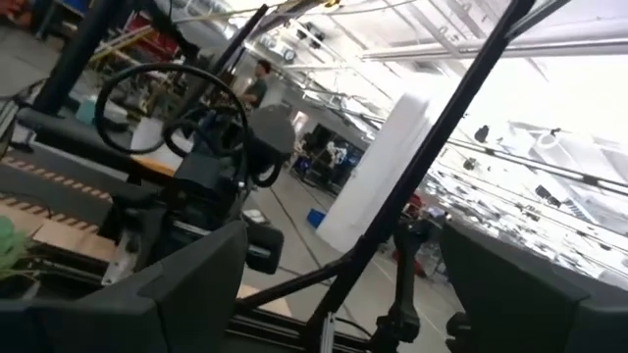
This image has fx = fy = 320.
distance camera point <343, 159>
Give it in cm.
~544.0 centimetres.
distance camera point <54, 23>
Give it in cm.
~437.3 centimetres.
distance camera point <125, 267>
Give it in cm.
~59.0 centimetres.
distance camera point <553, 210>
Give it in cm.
~440.2 centimetres.
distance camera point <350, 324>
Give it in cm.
~90.6 centimetres.
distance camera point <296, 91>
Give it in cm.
~522.5 centimetres.
